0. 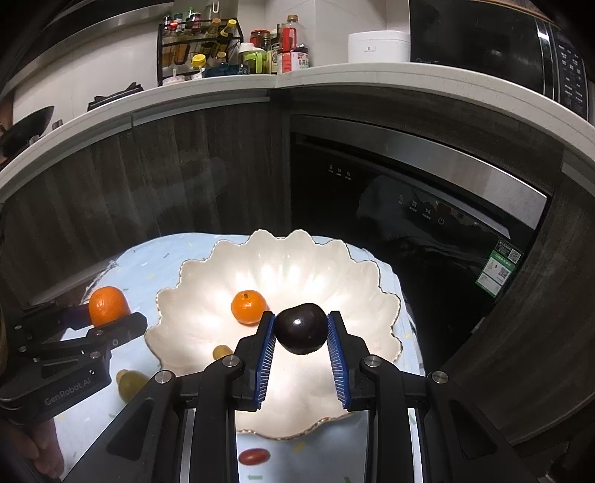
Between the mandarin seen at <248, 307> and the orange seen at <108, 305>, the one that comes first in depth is the orange.
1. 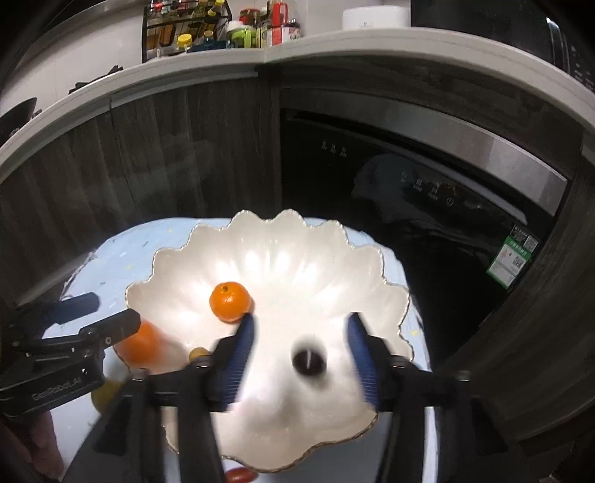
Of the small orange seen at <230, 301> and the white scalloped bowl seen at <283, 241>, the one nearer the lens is the small orange.
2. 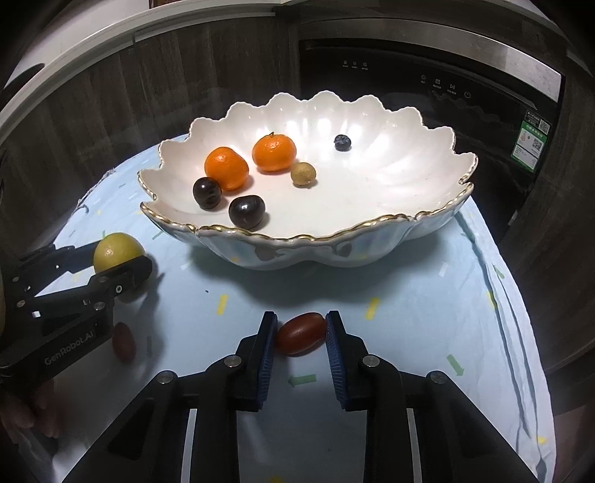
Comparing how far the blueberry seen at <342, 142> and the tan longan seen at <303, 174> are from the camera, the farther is the blueberry.
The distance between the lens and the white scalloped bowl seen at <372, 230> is 8.1 cm.
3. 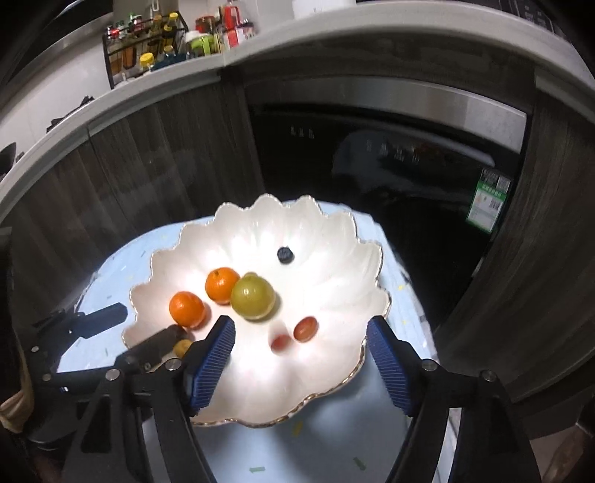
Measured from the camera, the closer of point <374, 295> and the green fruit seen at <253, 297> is point <374, 295>.
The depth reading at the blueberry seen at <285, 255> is 29.3 cm.
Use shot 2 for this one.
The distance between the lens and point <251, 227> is 16.9 cm.
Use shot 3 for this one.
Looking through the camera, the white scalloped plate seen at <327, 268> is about 26.6 cm away.
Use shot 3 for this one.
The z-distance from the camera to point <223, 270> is 25.7 cm.
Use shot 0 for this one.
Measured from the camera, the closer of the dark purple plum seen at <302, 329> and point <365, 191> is the dark purple plum seen at <302, 329>.
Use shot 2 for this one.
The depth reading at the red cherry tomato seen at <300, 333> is 11.2 cm.
